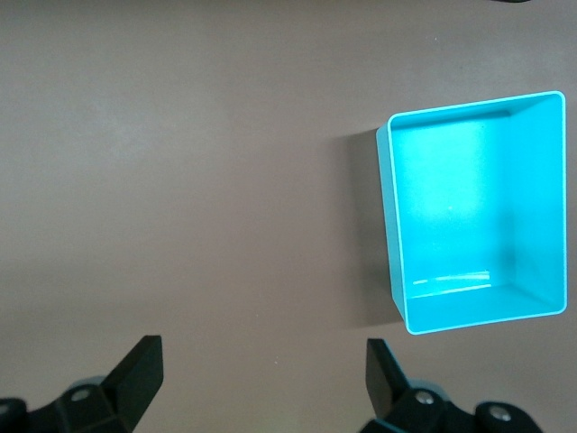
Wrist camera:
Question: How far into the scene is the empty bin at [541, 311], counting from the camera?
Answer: 524 millimeters

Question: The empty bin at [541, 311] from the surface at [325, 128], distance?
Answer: 438 millimeters

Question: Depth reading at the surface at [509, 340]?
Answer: 648 millimeters

